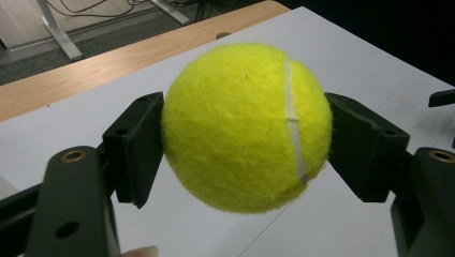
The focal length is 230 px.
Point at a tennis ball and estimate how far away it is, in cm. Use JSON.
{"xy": [247, 119], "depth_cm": 6.1}
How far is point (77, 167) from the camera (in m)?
0.067
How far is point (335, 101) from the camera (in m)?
0.096
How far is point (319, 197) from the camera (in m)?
0.277
